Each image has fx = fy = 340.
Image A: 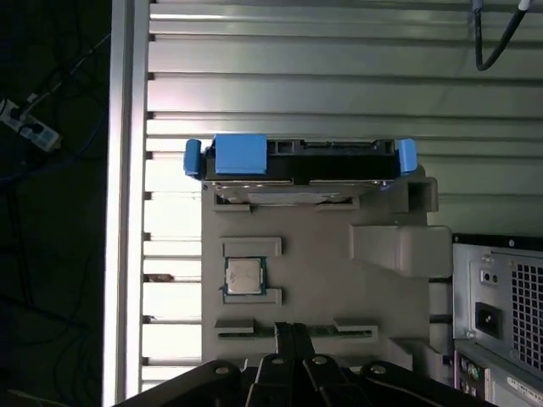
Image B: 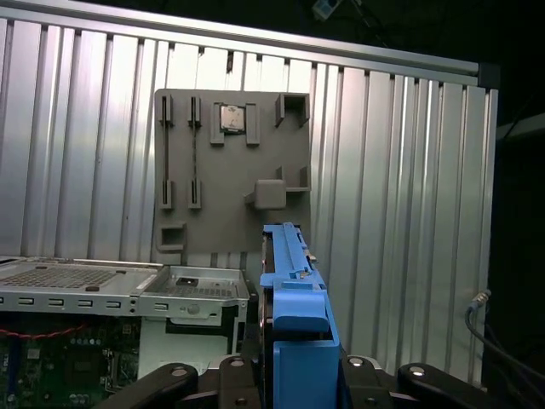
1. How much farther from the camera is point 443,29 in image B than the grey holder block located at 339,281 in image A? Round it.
110 cm
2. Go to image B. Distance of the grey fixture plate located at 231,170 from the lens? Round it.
45 cm
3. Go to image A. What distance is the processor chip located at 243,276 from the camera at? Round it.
31 cm
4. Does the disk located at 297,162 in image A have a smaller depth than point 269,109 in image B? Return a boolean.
true
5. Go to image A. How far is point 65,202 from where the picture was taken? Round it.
112 cm
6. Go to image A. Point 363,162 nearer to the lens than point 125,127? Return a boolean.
true
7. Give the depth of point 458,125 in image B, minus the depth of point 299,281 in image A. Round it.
19 cm
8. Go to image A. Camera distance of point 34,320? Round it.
110 cm
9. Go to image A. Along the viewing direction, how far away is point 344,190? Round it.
20 cm
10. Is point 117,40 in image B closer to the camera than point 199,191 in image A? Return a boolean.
false
